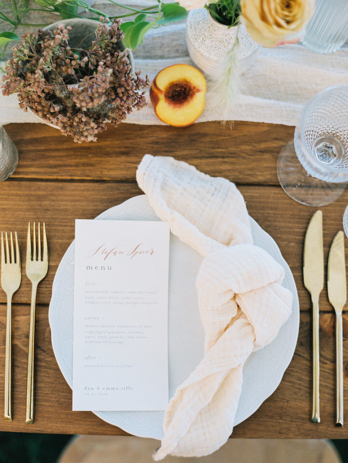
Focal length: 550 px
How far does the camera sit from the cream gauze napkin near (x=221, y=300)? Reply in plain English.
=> The camera is separated from the cream gauze napkin near (x=221, y=300) by 54.8 cm.
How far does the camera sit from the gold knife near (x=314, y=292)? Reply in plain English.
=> The camera is separated from the gold knife near (x=314, y=292) by 60.0 cm.
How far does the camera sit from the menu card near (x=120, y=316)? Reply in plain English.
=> The camera is separated from the menu card near (x=120, y=316) by 58.9 cm.
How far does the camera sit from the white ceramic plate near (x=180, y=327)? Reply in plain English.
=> The camera is separated from the white ceramic plate near (x=180, y=327) by 58.7 cm.
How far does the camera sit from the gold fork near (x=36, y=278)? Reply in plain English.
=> The camera is separated from the gold fork near (x=36, y=278) by 60.0 cm.
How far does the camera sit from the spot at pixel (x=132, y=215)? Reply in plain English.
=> The camera is separated from the spot at pixel (x=132, y=215) by 60.4 cm.
